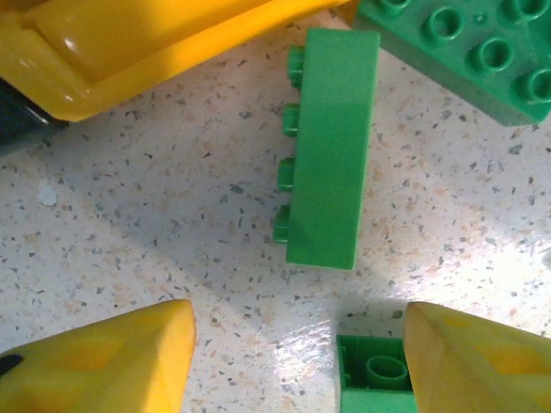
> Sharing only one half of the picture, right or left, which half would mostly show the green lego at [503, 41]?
Right
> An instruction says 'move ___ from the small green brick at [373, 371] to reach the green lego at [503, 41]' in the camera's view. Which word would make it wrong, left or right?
Left
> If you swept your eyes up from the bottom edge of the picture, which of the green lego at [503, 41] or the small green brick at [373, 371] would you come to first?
The small green brick
